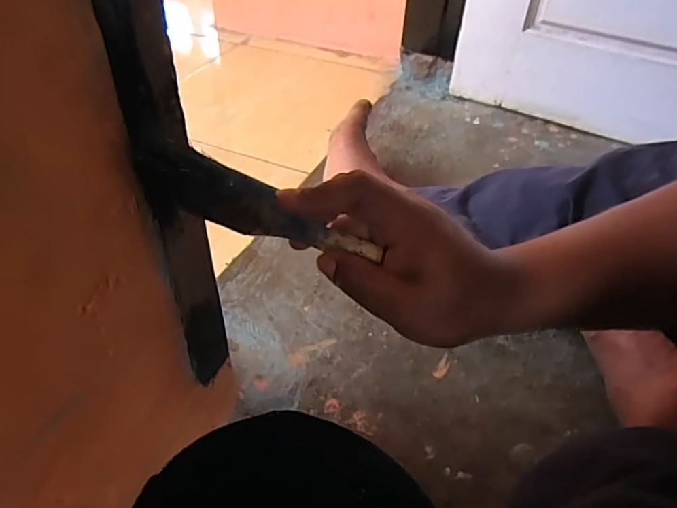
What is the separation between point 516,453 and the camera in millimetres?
437

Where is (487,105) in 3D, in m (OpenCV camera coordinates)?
(0.256, -0.257, 0.899)

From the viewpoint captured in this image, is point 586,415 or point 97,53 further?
point 586,415

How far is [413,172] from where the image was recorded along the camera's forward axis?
2.444 feet

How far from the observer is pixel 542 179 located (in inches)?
19.78

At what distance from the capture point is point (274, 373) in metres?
0.490

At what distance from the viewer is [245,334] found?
52.1cm

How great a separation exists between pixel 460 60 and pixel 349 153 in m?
0.372

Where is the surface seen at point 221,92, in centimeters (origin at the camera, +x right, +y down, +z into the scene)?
(-21.3, -29.4, 93.0)

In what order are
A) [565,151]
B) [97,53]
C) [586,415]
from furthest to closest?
1. [565,151]
2. [586,415]
3. [97,53]

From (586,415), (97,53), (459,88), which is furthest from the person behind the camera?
(459,88)

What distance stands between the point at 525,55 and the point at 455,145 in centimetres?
18.0

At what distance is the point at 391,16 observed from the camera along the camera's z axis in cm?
122.3

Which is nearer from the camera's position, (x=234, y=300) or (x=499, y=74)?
(x=234, y=300)

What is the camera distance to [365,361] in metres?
0.507

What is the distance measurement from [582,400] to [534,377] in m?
0.046

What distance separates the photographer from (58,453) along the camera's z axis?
245mm

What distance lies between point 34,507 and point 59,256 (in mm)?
126

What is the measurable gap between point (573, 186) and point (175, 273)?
1.183 ft

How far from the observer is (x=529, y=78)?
2.742 feet

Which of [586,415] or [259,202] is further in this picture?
[586,415]

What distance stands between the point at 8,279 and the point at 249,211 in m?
0.119

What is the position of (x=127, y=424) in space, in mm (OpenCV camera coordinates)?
(-127, 102, 295)
